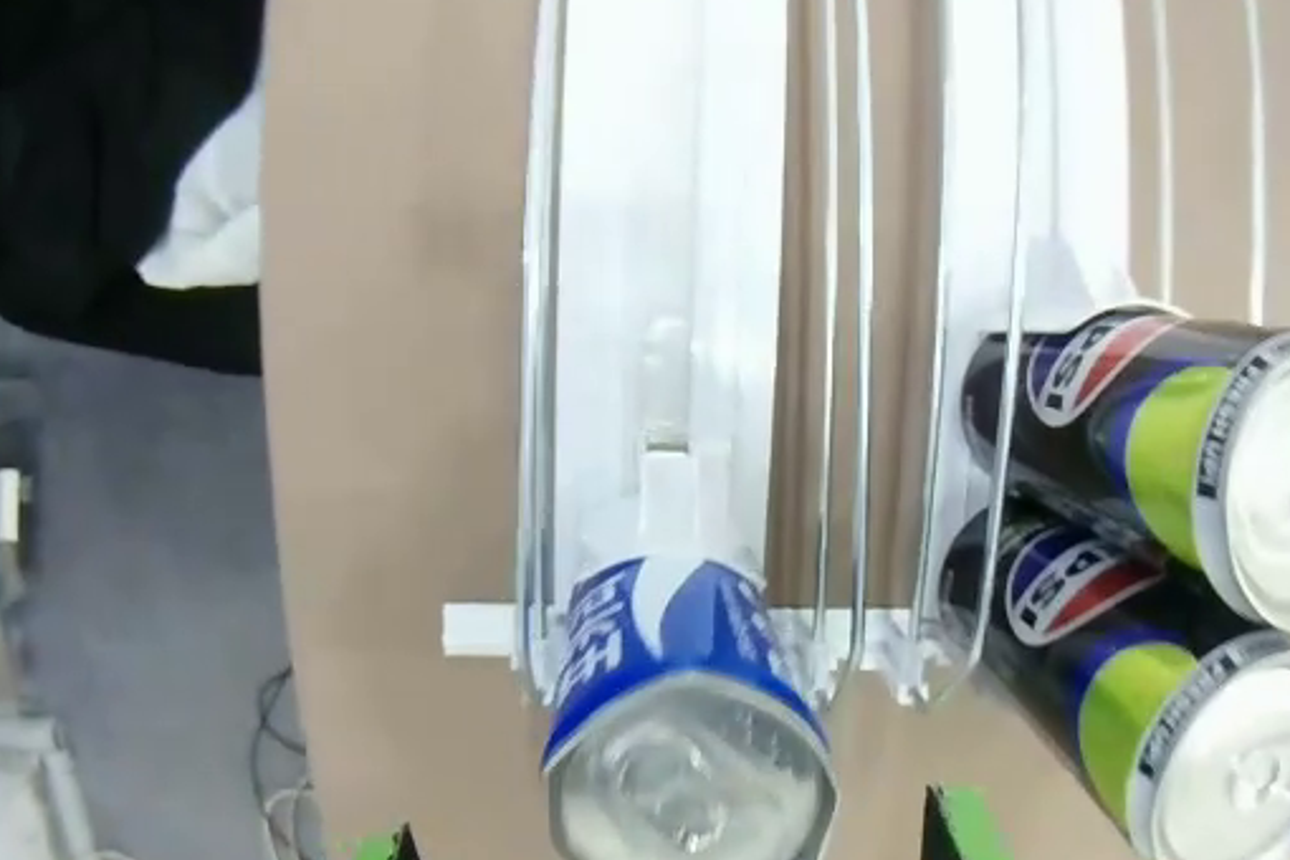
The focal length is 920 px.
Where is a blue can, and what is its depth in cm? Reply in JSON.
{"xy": [689, 762], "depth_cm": 15.1}
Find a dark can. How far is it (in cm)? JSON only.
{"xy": [1200, 724], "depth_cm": 14.6}
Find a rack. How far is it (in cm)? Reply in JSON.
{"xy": [661, 36], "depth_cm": 24.6}
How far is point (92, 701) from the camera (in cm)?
127.4
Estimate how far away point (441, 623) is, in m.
0.295
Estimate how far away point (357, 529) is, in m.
0.287
